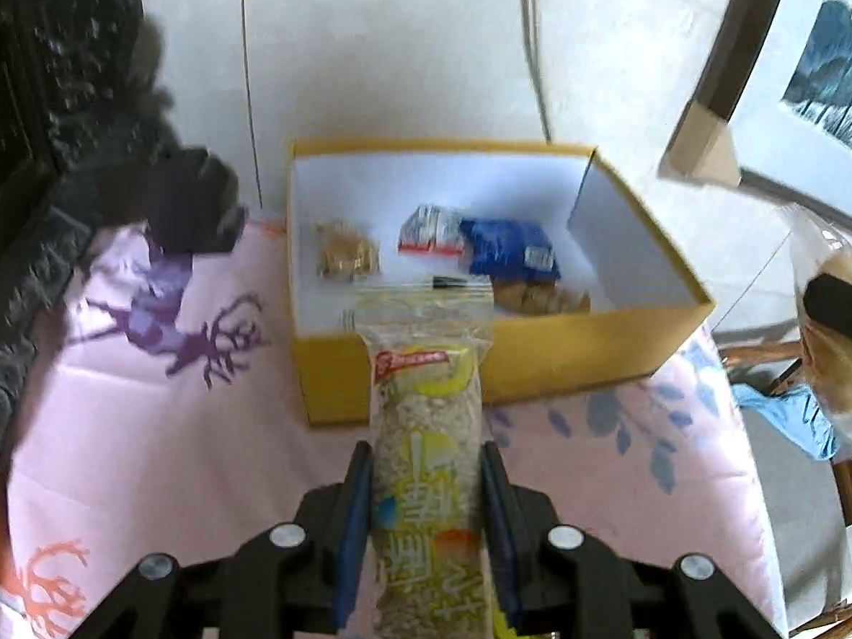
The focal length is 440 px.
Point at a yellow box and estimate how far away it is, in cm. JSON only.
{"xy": [610, 248], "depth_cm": 43.5}
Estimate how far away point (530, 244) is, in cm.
42.8
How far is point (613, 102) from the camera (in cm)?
39.0
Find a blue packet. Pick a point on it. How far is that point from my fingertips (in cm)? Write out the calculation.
Where the fingertips would meet: pixel (422, 457), depth ~ 13.1 cm
Blue packet: pixel (515, 252), depth ~ 42.0 cm
Ahead = object depth - fingertip depth = 42.0 - 13.1 = 28.9 cm
Right of the fingertips ~ 9.0 cm
Down from the fingertips ~ -12.3 cm
Total distance = sqrt(ahead**2 + right**2 + down**2) = sqrt(28.9**2 + 9.0**2 + (-12.3)**2) = 32.7 cm
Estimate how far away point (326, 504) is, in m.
0.09
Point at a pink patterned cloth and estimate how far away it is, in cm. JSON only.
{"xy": [162, 430], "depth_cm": 31.0}
